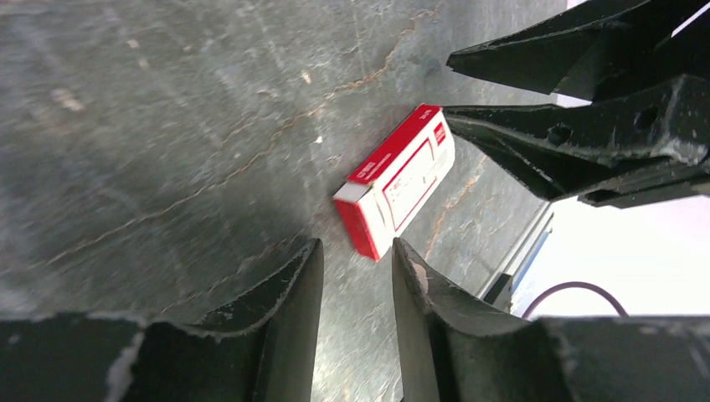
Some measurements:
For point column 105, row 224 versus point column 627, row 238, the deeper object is point column 627, row 238.
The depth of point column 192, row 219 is 4.3 inches.
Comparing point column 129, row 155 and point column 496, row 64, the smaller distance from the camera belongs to point column 129, row 155.
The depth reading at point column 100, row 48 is 3.3 inches.
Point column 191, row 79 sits 4.0 inches from the camera.
